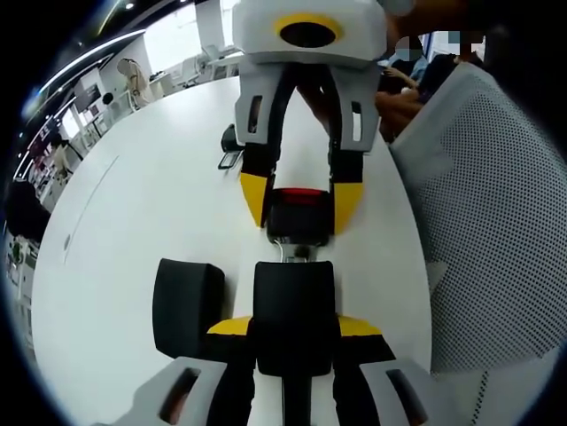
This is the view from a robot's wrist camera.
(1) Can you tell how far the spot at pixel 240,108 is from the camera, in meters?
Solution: 0.117 m.
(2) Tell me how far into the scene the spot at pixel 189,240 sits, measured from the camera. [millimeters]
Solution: 161 mm.
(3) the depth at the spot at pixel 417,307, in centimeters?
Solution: 12.4 cm.
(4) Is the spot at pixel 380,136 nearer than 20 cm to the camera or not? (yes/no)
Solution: No.
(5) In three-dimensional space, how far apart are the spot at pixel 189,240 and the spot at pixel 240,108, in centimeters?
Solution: 12.5 cm.
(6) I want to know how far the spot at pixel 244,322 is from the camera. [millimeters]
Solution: 92 mm.
